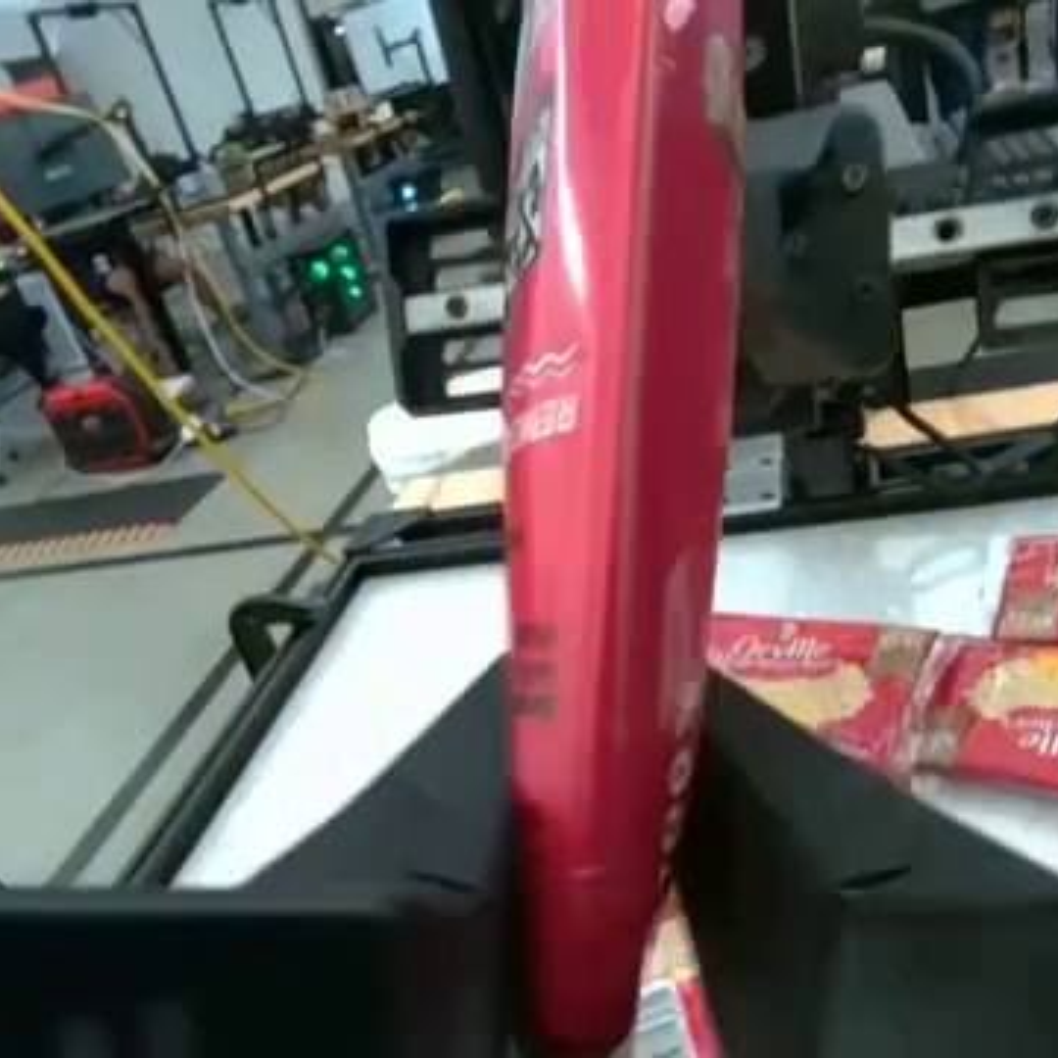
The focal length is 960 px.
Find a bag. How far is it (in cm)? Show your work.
Position in the image: (116, 430)
Edges: (56, 435), (166, 413)
Size in pixels = √((166 − 56)² + (435 − 413)²) = 112 px
Actual size ≈ 50.8 cm
Distance = focal length × actual size / size in pixels = 960 × 50.8 / 112 = 435.4 cm
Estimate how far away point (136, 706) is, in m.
2.456
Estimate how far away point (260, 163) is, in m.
4.833
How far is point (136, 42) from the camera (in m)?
5.014
